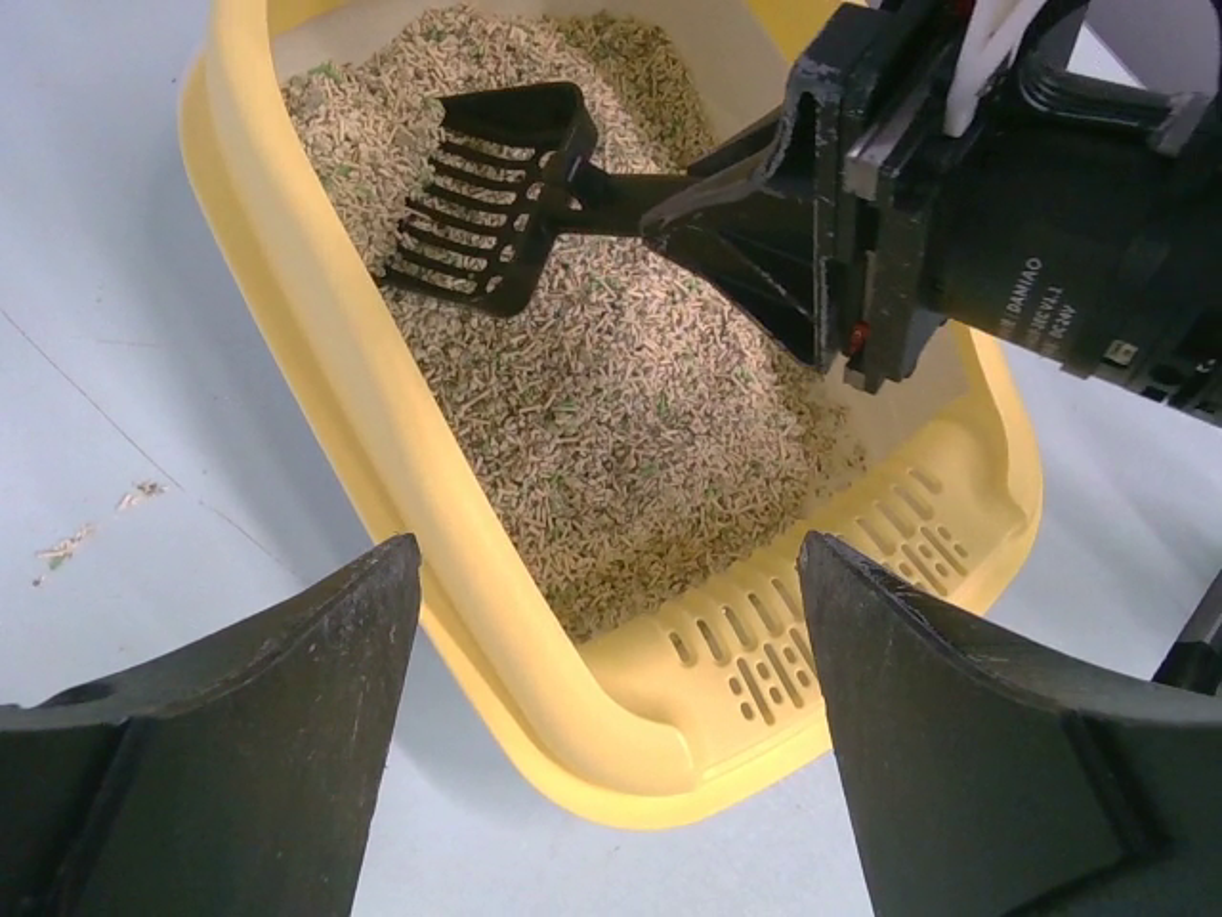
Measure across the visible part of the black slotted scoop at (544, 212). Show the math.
Physical size ≈ 8.8 cm
Edge pixels: (511, 313), (583, 98)
Size in pixels = √((583 - 511)² + (313 - 98)²) = 227 px
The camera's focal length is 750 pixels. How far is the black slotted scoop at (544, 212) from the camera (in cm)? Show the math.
Distance = focal length × physical size / size in pixels = 750 × 8.8 / 227 = 29.1 cm
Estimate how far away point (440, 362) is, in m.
0.352
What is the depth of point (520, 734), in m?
0.256
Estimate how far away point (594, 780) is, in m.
0.253
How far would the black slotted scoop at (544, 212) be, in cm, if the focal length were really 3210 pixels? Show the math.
Distance = focal length × physical size / size in pixels = 3210 × 8.8 / 227 = 124.4 cm
